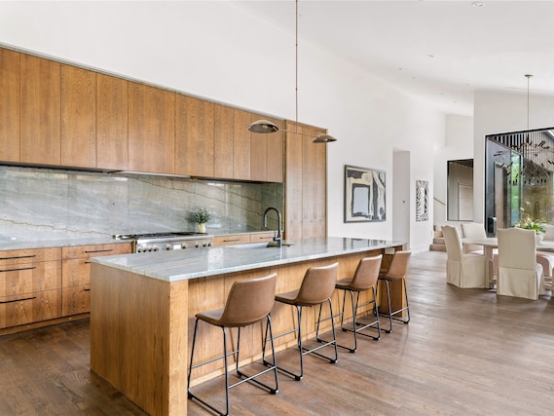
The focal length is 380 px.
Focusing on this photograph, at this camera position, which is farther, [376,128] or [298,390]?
[376,128]

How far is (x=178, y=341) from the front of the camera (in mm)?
2135

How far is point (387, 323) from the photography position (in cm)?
402

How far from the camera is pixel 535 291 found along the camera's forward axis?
16.8ft

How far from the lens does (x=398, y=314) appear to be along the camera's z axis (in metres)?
4.30

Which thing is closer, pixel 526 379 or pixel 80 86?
pixel 526 379

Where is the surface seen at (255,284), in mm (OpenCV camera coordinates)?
(-130, 469, 2296)

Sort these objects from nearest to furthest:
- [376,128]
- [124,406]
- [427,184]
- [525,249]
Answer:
[124,406] < [525,249] < [376,128] < [427,184]

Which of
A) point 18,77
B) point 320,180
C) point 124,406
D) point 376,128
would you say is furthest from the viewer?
point 376,128

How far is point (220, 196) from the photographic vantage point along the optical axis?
5.85m

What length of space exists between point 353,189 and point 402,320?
4.00 metres

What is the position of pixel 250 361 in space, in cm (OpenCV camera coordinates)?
(-21, 122, 299)

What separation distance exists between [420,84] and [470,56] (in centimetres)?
228

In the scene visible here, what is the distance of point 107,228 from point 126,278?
2418 millimetres

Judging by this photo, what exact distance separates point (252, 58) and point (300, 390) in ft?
15.8

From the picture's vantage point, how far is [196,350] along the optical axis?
2647mm

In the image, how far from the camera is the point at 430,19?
4.89 metres

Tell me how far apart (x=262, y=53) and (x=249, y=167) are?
6.07 ft

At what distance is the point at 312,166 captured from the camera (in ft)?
21.9

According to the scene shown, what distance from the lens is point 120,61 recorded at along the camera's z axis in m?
4.25

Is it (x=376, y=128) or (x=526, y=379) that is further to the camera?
(x=376, y=128)

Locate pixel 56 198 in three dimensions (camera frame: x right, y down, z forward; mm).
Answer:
(-2458, -110, 4213)

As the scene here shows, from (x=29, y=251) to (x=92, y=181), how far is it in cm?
119
